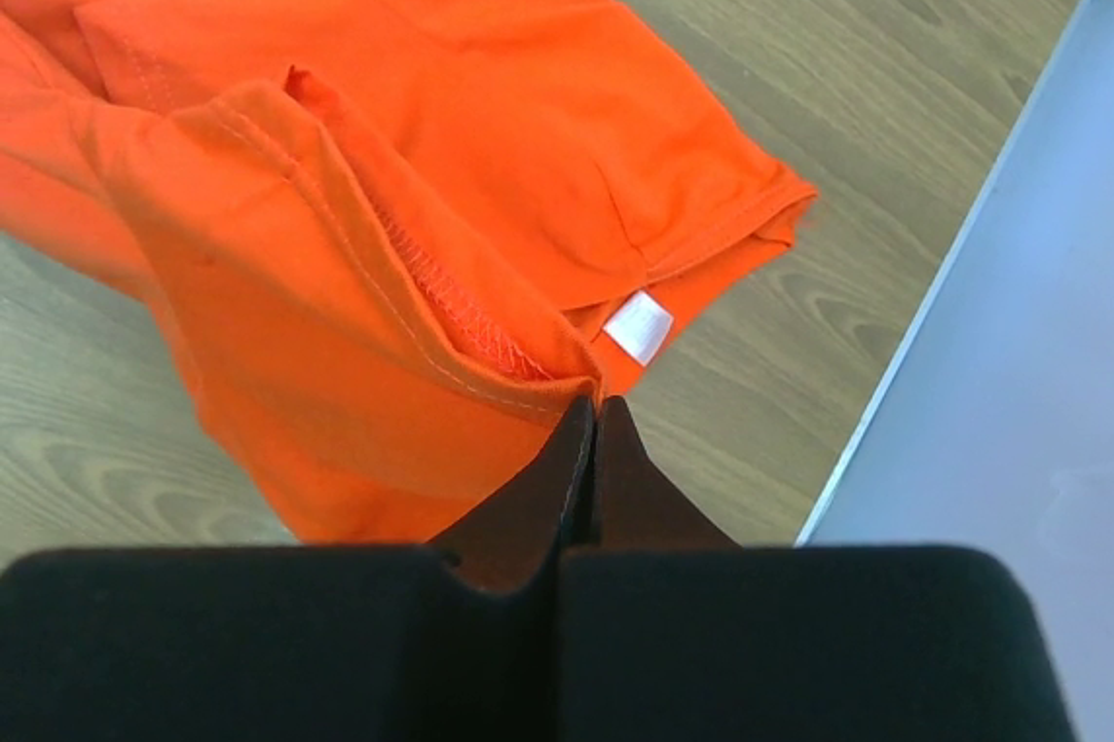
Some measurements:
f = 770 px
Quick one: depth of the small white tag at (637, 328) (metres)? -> 0.350
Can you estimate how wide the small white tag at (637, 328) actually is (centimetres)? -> 2.5
